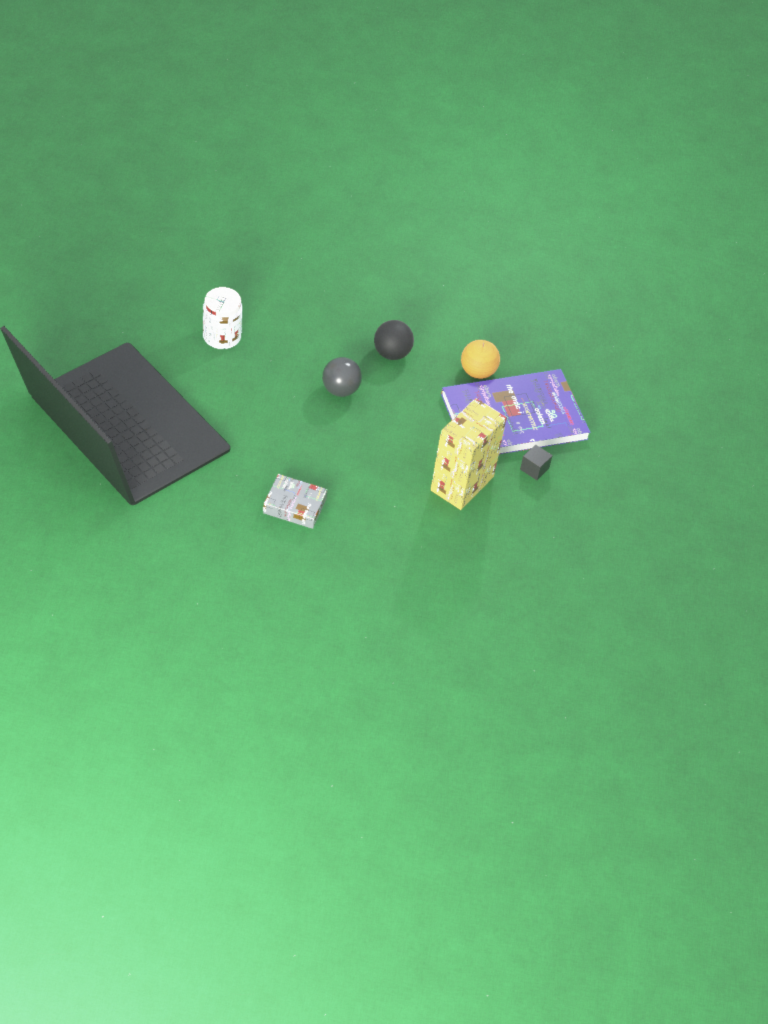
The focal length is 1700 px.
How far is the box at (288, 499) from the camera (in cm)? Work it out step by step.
Real span: about 9.3 cm
Edges: (269, 493), (321, 509)
Apparent span = sqrt((321 - 269)^2 + (509 - 493)^2) = 54 px
Depth = focal length * real span / apparent span = 1700 * 9.3 / 54 = 292.8 cm
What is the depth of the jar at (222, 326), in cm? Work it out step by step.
Real span: about 11.0 cm
Edges: (222, 288), (222, 348)
Apparent span = 348 - 288 = 60 px
Depth = focal length * real span / apparent span = 1700 * 11.0 / 60 = 311.7 cm
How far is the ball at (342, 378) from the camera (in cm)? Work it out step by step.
Real span: about 7.0 cm
Edges: (342, 357), (342, 396)
Apparent span = 396 - 357 = 39 px
Depth = focal length * real span / apparent span = 1700 * 7.0 / 39 = 305.1 cm
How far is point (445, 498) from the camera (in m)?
2.965
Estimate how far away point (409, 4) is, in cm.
384.5
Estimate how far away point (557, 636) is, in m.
2.812
